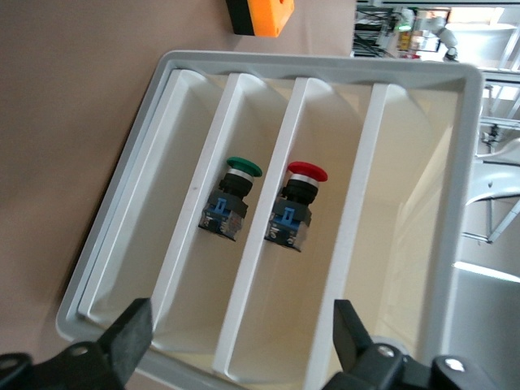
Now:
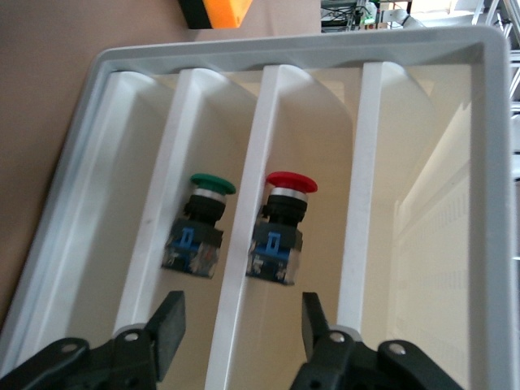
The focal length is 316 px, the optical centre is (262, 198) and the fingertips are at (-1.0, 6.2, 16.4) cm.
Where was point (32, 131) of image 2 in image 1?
[113, 111]
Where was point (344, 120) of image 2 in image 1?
[357, 126]
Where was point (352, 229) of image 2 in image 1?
[347, 209]
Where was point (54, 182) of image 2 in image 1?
[123, 152]
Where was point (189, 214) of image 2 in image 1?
[223, 188]
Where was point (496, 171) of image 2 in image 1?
[457, 187]
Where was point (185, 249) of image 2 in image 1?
[218, 214]
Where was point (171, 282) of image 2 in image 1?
[205, 239]
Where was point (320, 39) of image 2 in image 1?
[342, 61]
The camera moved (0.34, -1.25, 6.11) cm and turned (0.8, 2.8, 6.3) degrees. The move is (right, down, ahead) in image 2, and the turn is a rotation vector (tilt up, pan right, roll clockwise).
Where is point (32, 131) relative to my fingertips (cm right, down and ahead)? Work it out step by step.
In image 1: (113, 111)
Lens distortion: small
Without the rotation = (113, 111) rotated by (-0.8, -2.8, -6.3) degrees = (86, 132)
Parallax in x = 86 − 32 = 54 px
Pixels from centre = 86 − 262 = -176 px
Depth = (focal length × move right − pixels from centre × move ahead) / parallax = (316 × 0.34 − (-176) × 6.11) / 54 = (107.44 − (-1075.36)) / 54 = 1182.8 / 54 = 21.9 cm
Right of the camera ≈ -16.1 cm
Down from the camera ≈ -4.8 cm
Offset = (right, down, depth) − fingertips = (-16.1, -4.8, 21.9) − (-1.0, 6.2, 16.4) = (-15.1, -11.0, 5.5) cm
Between the fingers? no
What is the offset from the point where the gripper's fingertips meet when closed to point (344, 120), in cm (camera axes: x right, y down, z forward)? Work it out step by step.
In image 1: (357, 126)
Lens distortion: small
Without the rotation = (357, 126) rotated by (-0.8, -2.8, -6.3) degrees = (332, 123)
Parallax in x = 332 − 344 = -12 px
Pixels from centre = 332 − 262 = 70 px
Depth = (focal length × move right − pixels from centre × move ahead) / parallax = (316 × 0.34 − 70 × 6.11) / (-12) = (107.44 − 427.7) / (-12) = -320.26 / (-12) = 26.7 cm
Right of the camera = (x − centre x) × depth / focal length = (344 − 262) × 26.7 / 316 = 6.9 cm
Down from the camera = (y − centre y) × depth / focal length = (120 − 198) × 26.7 / 316 = -6.6 cm
Offset = (right, down, depth) − fingertips = (6.9, -6.6, 26.7) − (-1.0, 6.2, 16.4) = (7.9, -12.8, 10.3) cm
Between the fingers? no
